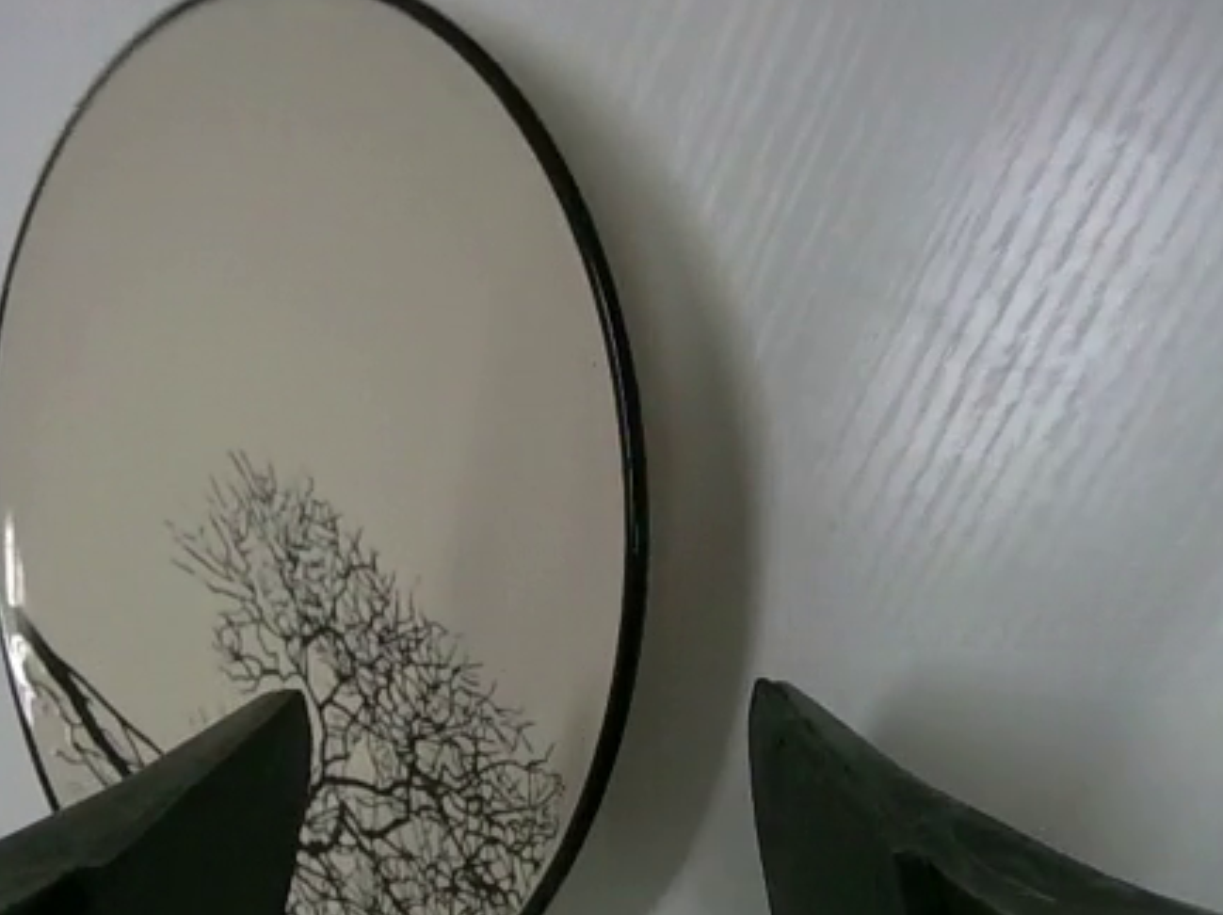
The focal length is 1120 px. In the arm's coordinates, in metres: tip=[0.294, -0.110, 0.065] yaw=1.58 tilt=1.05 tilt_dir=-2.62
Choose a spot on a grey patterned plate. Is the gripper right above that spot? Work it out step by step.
Grey patterned plate: pixel (314, 444)
Spot straight below the gripper: (713, 680)
Offset right in the picture ≈ -0.094 m
Offset up in the picture ≈ 0.044 m
Picture right, in the arm's axes = (cos(yaw), sin(yaw)) = (cos(1.58), sin(1.58)) = (-0.009, 1.000)
Picture up, in the arm's axes = (-sin(yaw), cos(yaw)) = (-1.000, -0.009)
Move = offset right * picture right + offset up * picture up = -0.094 * (-0.009, 1.000) + 0.044 * (-1.000, -0.009) = (-0.043, -0.094) m
Goal = tip + move = (0.294, -0.110) + (-0.043, -0.094) = (0.251, -0.204) m
Length of the move = sqrt((-0.043)^2 + (-0.094)^2) = 0.103 m
Lined up (within 0.02 m)? 0.103 >= 0.02, so no
